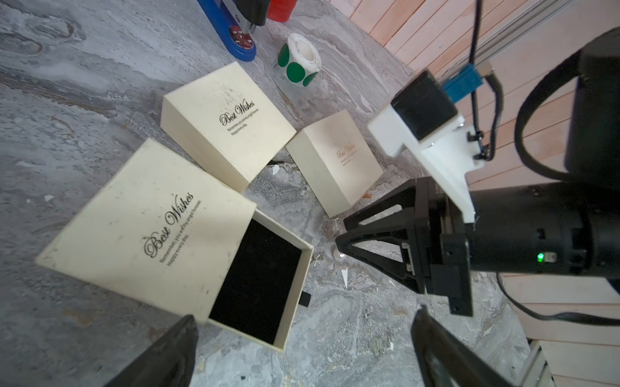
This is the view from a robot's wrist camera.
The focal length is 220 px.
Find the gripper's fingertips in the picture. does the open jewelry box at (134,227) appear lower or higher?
higher
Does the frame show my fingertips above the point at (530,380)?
yes
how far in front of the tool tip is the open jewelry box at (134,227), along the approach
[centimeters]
3.4 cm
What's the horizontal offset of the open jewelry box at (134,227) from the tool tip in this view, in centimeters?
left: 9.0 cm
